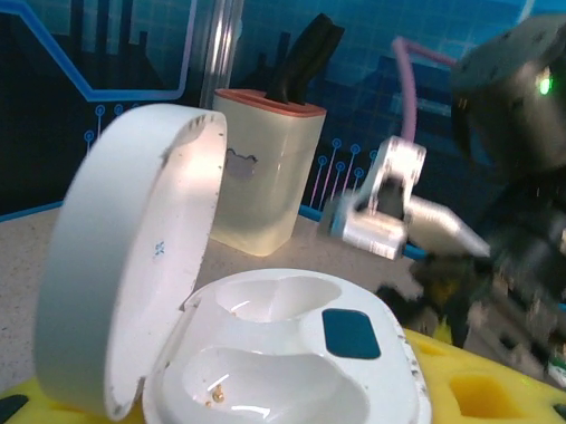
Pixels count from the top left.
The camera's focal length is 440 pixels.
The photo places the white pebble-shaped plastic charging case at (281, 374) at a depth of 62 millimetres.
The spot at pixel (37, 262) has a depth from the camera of 476 millimetres.
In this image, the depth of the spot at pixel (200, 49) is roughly 813 millimetres.
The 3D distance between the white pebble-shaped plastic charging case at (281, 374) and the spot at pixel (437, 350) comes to 30 millimetres.
